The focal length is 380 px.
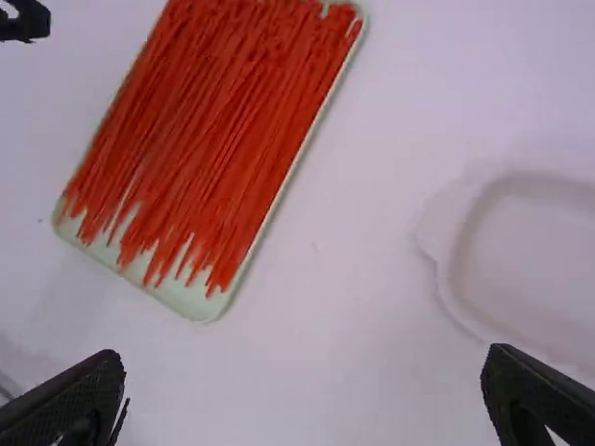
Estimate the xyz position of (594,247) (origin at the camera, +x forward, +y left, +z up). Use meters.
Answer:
(0.292, -0.235, -0.019)

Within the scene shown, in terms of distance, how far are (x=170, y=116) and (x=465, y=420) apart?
42.6 centimetres

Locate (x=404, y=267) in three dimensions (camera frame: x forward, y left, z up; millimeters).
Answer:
(333, -95, -40)

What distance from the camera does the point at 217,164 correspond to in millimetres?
406

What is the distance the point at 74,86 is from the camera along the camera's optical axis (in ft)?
1.669

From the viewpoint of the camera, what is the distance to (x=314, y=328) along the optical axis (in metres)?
0.343

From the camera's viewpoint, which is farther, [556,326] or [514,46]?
[514,46]

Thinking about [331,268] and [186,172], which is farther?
[186,172]

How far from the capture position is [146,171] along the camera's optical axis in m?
0.436

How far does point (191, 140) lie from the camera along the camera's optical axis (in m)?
0.426

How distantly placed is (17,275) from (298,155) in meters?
0.379

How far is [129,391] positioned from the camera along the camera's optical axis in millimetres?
382

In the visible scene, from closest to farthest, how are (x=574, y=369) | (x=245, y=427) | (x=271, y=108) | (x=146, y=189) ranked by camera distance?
(x=574, y=369), (x=245, y=427), (x=271, y=108), (x=146, y=189)

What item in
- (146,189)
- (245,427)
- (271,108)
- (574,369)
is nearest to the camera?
(574,369)

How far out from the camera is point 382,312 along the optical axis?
12.97 inches

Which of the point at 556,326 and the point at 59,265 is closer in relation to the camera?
the point at 556,326

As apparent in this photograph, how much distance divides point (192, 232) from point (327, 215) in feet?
0.478

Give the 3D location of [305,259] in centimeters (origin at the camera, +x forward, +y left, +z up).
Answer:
(36.2, -0.8, -3.5)

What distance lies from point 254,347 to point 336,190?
0.170 m

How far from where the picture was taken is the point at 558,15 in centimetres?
34.7

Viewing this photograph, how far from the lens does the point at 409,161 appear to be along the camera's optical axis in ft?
1.165

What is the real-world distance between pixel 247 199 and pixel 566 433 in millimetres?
342

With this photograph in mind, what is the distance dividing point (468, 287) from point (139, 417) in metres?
0.338
